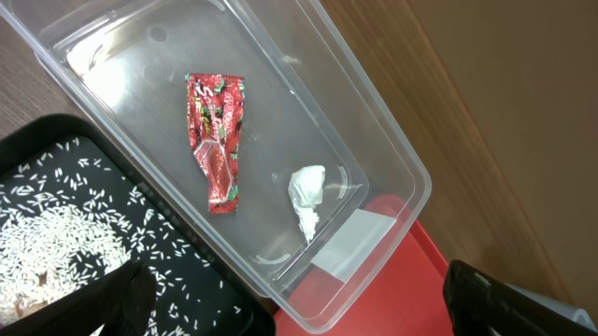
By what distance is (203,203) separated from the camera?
30.1cm

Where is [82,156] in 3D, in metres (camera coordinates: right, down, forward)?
(-0.186, -0.011, 0.257)

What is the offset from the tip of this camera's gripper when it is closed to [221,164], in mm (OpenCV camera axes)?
(-74, -38, 198)

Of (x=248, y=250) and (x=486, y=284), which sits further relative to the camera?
(x=248, y=250)

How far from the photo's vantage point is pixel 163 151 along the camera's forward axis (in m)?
0.29

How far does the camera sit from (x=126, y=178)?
0.27 m

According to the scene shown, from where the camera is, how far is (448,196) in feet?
1.54

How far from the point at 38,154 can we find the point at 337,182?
29.1cm

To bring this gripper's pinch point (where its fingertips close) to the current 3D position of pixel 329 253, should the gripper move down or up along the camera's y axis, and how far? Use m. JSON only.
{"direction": "down", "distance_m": 0.054}

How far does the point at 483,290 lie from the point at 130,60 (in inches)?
12.53

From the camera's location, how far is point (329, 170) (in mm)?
369

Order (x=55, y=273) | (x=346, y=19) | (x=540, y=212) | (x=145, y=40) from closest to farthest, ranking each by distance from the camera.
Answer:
(x=55, y=273) → (x=145, y=40) → (x=346, y=19) → (x=540, y=212)

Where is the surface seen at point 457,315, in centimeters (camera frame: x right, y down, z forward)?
(4.6, 4.2, 8.7)

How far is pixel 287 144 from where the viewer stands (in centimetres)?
34.8

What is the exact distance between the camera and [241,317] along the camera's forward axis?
311 millimetres

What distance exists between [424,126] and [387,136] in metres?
0.19

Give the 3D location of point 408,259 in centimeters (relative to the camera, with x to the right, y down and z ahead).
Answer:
(15.2, 12.7, 42.0)

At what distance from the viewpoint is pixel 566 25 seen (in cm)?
50.2

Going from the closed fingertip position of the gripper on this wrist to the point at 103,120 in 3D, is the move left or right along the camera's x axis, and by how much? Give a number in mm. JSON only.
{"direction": "left", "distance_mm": 128}

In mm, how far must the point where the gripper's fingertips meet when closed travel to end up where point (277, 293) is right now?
145

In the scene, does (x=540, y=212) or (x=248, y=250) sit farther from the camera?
(x=540, y=212)

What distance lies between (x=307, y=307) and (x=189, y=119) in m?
0.20

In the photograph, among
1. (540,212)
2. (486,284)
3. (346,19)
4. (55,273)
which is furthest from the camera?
(540,212)

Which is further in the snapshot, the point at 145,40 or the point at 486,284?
the point at 145,40

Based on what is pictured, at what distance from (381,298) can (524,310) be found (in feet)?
1.20

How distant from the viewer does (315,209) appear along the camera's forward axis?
357 millimetres

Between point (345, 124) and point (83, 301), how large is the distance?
304mm
